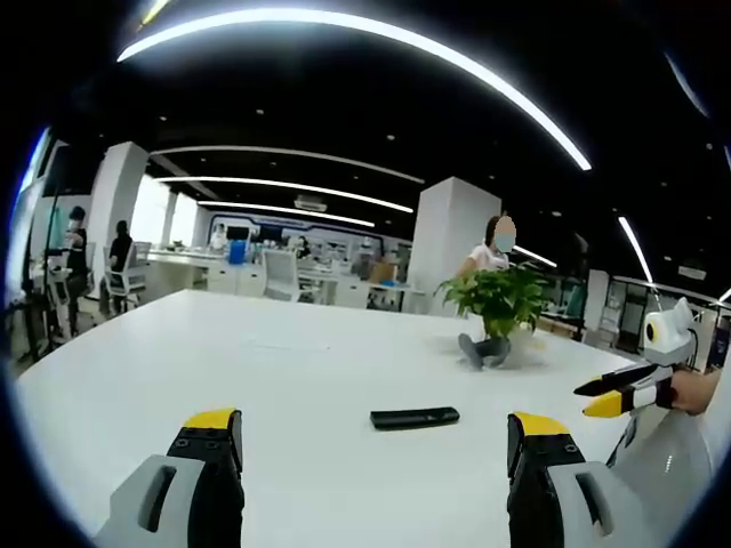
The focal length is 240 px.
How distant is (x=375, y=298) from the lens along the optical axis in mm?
3756

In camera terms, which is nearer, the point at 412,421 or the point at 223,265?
the point at 412,421

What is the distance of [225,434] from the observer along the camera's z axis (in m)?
0.071

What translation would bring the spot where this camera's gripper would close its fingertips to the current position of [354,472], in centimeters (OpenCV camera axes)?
(-2.5, 15.6, 10.2)

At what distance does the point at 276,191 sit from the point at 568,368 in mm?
5417

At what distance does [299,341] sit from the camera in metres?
0.618

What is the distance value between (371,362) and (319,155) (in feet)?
11.015

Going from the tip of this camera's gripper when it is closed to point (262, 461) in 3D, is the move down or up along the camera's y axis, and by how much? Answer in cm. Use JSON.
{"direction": "down", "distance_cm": 14.2}

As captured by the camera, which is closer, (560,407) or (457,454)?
(457,454)

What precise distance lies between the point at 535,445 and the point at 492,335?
0.696m

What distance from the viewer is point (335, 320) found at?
92.6cm

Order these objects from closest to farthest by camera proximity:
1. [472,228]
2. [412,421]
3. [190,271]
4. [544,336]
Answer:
[412,421]
[544,336]
[190,271]
[472,228]

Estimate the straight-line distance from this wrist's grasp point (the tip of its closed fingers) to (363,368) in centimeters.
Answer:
42.7

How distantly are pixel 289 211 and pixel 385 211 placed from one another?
211.1 centimetres

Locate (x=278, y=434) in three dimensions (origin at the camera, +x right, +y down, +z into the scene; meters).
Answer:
(-0.133, 0.185, 0.263)

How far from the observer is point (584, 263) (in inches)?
53.54

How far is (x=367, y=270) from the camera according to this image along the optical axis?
326.1 cm

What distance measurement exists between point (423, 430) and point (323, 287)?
2.710 metres

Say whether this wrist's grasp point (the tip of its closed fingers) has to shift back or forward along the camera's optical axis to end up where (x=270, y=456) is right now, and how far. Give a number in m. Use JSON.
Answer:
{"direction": "forward", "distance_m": 0.094}

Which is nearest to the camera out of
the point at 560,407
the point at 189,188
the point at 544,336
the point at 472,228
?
the point at 560,407

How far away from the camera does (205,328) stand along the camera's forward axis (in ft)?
1.780

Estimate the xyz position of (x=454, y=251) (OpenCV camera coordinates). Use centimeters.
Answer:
(98.3, -56.3, 301.3)

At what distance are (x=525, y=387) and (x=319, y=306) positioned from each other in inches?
36.03

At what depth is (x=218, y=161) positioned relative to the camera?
2.977 m

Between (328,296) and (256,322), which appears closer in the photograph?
(256,322)

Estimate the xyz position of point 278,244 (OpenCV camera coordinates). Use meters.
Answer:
(-2.185, -1.089, 4.864)

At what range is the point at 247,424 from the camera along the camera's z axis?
10.31 inches
